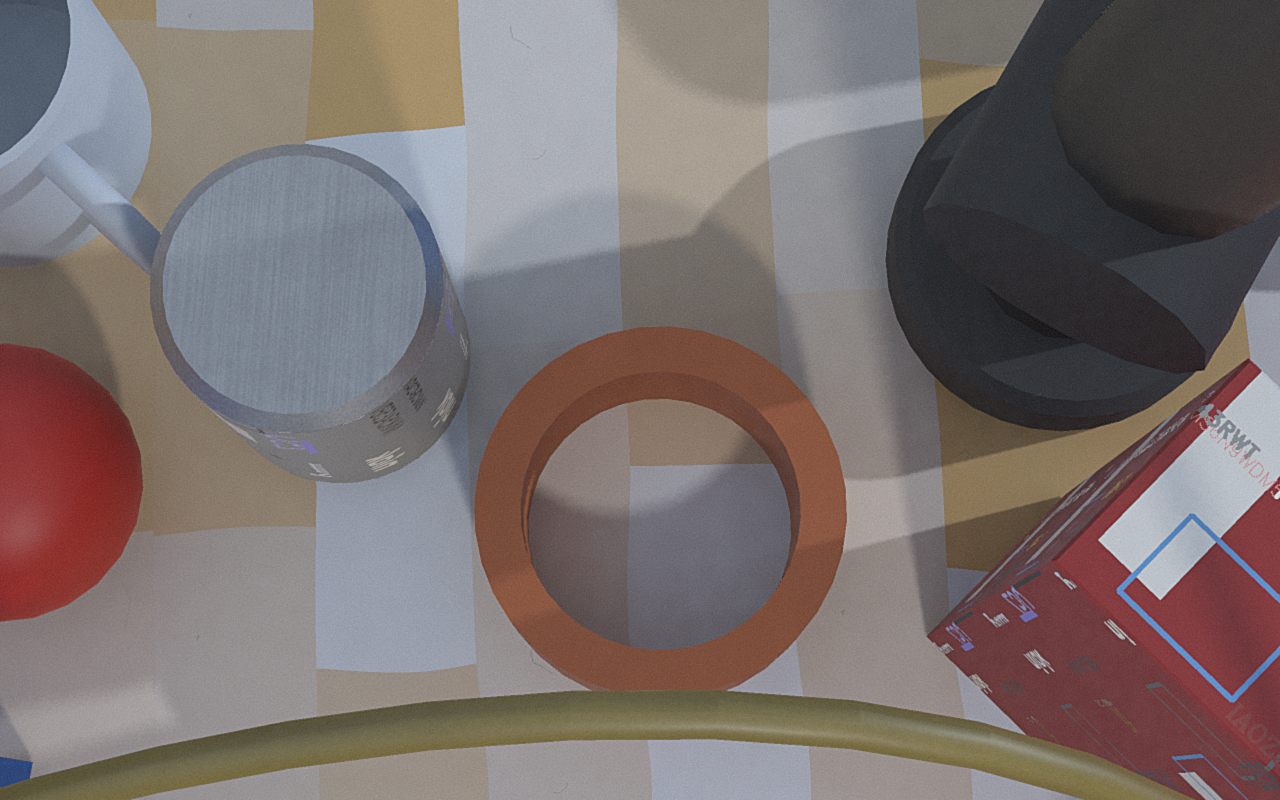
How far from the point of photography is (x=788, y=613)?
0.690 m

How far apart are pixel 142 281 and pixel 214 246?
118mm

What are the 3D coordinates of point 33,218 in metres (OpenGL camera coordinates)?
(-0.168, 0.050, -0.710)

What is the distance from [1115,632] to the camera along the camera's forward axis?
515 millimetres

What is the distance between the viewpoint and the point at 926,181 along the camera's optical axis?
722 millimetres

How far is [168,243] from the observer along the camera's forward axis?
64.4cm

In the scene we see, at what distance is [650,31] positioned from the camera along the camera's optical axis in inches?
30.13

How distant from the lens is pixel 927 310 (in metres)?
0.716

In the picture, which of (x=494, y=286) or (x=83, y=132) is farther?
(x=494, y=286)

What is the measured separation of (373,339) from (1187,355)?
199 millimetres

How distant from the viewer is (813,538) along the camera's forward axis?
0.693m

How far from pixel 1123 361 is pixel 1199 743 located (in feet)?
0.645

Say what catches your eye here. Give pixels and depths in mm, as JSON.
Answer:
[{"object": "mug", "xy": [69, 135], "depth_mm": 680}]

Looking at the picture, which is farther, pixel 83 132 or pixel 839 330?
pixel 839 330

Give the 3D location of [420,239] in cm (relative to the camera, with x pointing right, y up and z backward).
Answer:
(-5.5, 4.0, -64.3)

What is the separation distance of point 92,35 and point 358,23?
0.348 feet

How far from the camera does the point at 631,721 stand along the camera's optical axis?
0.353m

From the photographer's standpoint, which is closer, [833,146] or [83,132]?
[83,132]
